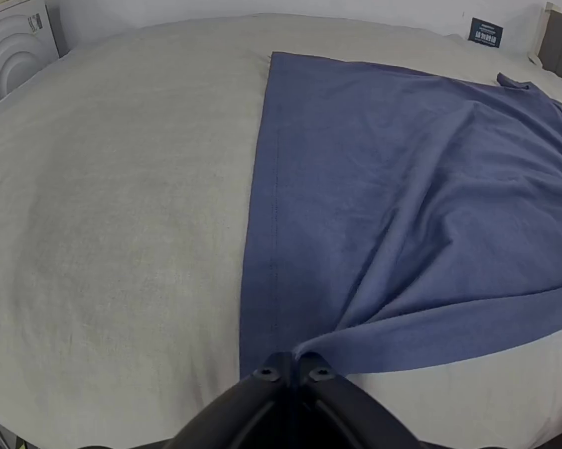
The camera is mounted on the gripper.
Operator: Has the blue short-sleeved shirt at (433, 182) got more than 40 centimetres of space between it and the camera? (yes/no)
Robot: No
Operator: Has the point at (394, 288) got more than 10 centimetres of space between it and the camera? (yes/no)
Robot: Yes
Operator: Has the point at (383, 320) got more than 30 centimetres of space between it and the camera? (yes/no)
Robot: No
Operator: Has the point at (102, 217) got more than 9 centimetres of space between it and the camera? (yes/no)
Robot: Yes
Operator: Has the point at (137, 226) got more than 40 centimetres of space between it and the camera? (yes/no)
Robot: No
